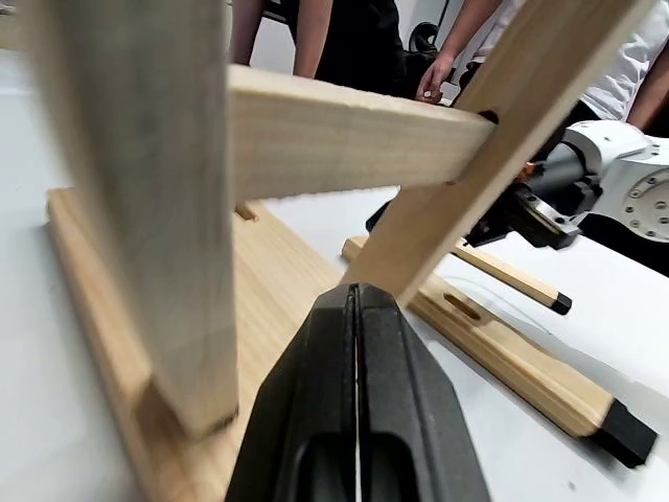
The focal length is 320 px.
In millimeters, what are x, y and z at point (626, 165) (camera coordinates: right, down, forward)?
(204, -77, 229)

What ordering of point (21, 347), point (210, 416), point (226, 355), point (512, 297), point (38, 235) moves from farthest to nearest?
point (512, 297) → point (38, 235) → point (21, 347) → point (210, 416) → point (226, 355)

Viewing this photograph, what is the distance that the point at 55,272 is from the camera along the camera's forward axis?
18.4 centimetres

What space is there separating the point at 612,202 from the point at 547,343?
121mm

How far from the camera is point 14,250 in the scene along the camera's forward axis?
0.619 feet

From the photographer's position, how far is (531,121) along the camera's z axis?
4.77 inches

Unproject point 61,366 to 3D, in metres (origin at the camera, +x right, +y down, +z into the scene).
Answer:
(-0.127, 0.043, 0.142)

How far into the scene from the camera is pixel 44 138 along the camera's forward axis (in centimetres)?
31.4

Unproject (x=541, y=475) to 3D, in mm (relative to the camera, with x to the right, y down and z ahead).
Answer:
(102, 106, 165)

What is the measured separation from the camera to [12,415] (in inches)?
4.78

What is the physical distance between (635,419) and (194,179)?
0.265 m

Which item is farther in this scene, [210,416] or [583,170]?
[583,170]

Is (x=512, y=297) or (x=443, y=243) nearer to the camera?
(x=443, y=243)

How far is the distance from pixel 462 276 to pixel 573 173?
12.2cm

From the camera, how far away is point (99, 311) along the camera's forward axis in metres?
0.147

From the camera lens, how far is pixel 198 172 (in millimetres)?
56

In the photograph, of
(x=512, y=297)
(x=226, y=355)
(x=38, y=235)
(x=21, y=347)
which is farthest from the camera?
(x=512, y=297)

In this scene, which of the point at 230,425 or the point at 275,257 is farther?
the point at 275,257

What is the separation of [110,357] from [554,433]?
9.36 inches

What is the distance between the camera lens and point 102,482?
4.45 inches

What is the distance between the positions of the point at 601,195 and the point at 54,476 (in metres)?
0.353

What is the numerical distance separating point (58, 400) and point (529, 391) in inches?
9.71

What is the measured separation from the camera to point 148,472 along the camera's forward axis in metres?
0.110
